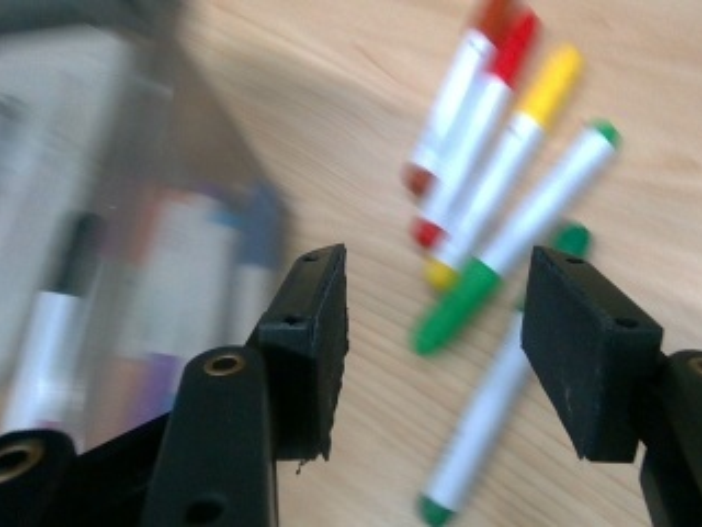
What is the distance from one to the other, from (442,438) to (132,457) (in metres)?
0.156

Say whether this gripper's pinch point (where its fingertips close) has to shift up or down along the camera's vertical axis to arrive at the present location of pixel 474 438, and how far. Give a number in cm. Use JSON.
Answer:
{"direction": "down", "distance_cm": 6.2}

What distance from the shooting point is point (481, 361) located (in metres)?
0.203

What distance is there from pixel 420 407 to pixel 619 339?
0.147 metres

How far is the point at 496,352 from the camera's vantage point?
0.202m

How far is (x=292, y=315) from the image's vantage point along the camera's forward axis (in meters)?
0.077

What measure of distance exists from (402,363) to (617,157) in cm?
13.9

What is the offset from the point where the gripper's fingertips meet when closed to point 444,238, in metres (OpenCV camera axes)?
(0.024, -0.018, 0.102)

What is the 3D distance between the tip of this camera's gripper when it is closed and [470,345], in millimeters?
106

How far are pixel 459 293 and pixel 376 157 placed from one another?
91mm

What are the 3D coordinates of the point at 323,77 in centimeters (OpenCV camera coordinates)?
(-1.5, -10.7, 27.7)

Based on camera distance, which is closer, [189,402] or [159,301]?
[189,402]

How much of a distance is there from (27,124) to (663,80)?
1.230 feet

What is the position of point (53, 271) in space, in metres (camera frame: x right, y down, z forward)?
(-0.164, 0.004, 0.277)

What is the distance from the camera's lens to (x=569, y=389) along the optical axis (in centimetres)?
8.1

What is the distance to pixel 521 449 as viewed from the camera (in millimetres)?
188

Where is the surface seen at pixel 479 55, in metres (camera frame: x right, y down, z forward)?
(0.065, -0.105, 0.236)

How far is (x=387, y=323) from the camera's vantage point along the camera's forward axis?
22.0cm

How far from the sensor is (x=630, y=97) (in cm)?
22.1

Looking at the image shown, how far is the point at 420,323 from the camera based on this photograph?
202mm

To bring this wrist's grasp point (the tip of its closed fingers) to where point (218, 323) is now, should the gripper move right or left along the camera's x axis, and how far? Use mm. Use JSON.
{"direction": "left", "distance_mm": 78}

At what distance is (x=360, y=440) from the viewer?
20.7cm

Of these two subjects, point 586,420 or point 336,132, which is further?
point 336,132

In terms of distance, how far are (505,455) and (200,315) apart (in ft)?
0.484

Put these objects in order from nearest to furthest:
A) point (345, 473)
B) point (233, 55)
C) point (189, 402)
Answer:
point (189, 402)
point (345, 473)
point (233, 55)

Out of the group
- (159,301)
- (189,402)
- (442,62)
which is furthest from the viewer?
(442,62)

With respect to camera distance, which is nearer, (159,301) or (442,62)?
(159,301)
